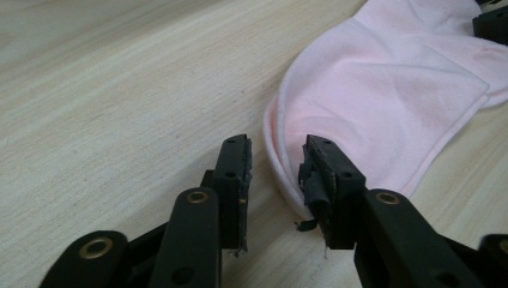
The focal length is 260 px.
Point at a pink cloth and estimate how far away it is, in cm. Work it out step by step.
Position in the image: (387, 85)
Edge pixels: (319, 39), (434, 157)
Apparent size = sqrt((434 - 319)^2 + (157 - 39)^2) = 165 px
True size ≈ 7.4 cm
Distance from the camera = focal length * true size / apparent size = 260 * 7.4 / 165 = 11.7 cm
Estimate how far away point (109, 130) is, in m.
0.112
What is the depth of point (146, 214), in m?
0.102
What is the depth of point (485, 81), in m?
0.146
